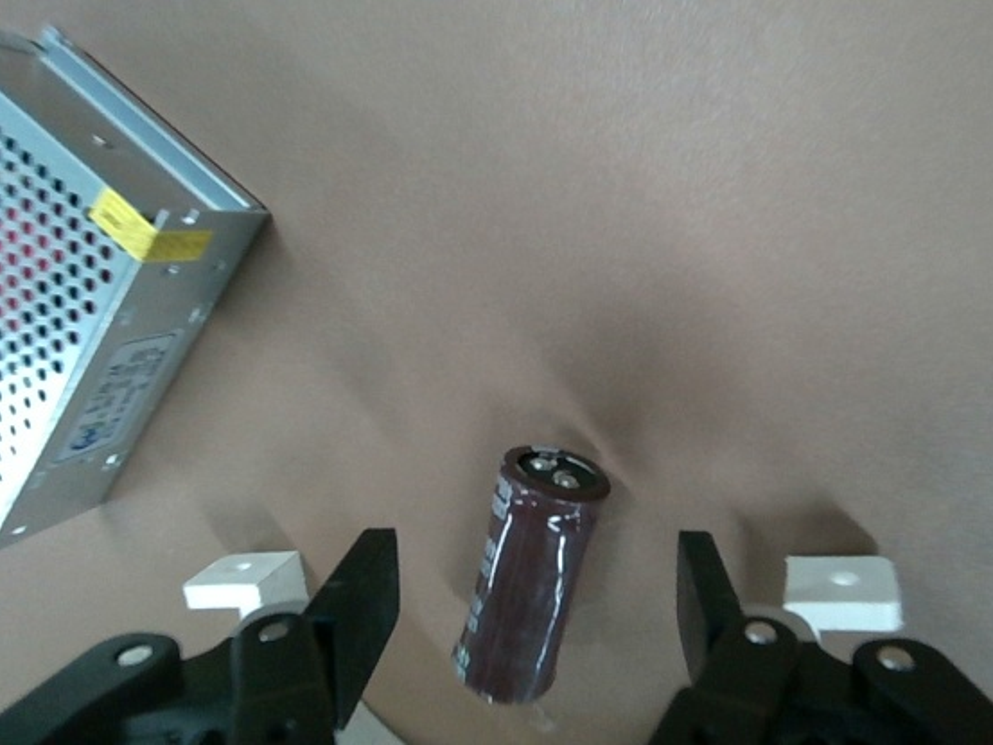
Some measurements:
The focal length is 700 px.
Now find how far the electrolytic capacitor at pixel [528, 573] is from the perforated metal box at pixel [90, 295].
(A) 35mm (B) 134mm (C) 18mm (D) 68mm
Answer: (B)
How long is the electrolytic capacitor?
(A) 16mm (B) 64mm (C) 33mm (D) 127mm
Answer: (B)
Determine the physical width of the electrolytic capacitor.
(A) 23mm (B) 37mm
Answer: (A)
